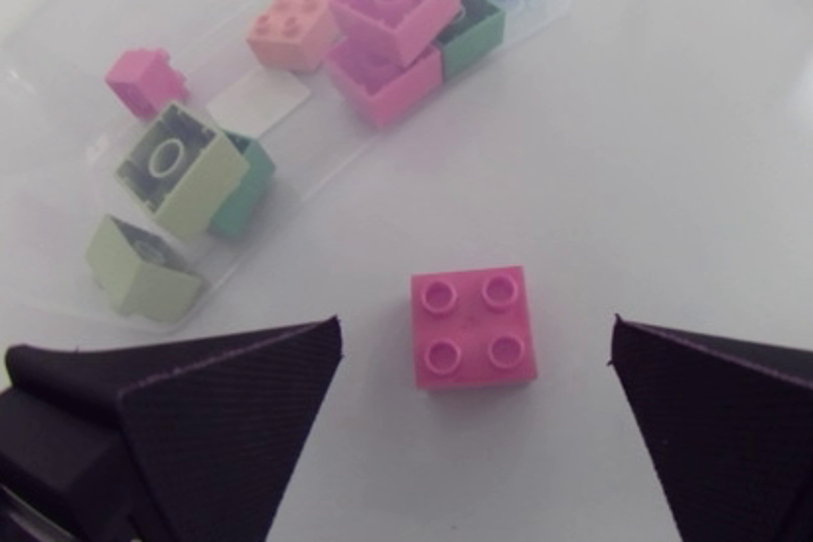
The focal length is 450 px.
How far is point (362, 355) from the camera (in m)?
0.131
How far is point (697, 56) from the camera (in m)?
0.180
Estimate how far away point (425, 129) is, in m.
0.166
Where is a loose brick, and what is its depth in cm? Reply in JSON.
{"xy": [468, 328], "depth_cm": 11.4}
